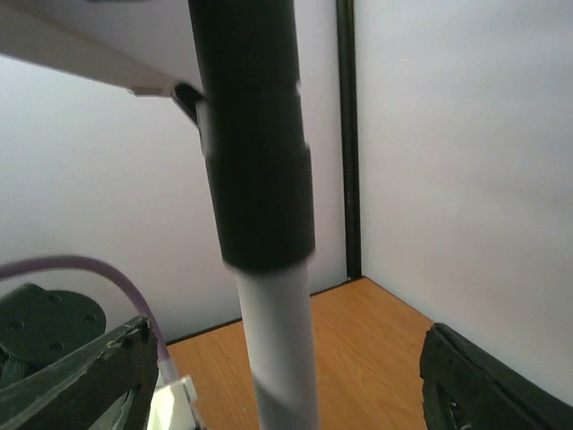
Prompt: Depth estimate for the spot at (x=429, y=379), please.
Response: 8.8cm

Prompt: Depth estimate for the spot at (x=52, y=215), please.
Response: 61.3cm

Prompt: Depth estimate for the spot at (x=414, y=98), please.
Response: 61.4cm

